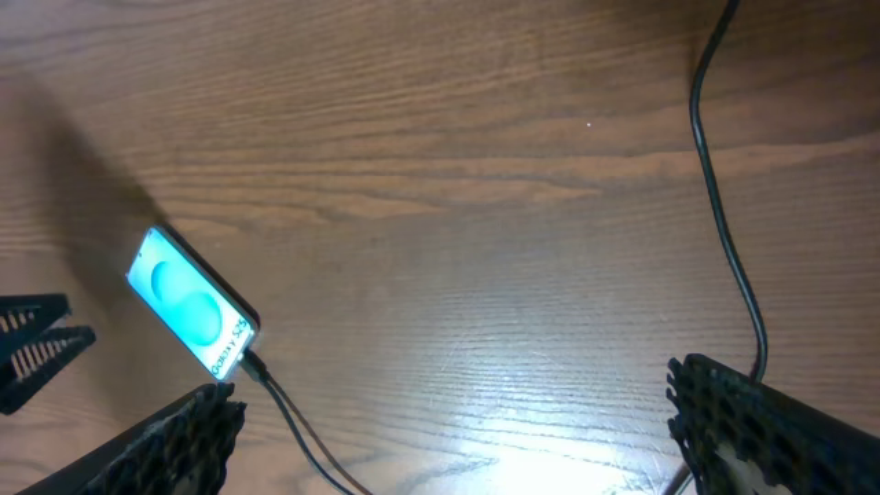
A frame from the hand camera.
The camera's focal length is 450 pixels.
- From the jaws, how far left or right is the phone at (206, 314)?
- Left 7.8 inches
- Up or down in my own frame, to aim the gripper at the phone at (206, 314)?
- Down
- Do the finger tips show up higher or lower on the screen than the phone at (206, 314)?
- Lower
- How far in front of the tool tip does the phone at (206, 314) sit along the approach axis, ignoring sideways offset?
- About 9.9 inches
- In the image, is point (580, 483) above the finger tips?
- No
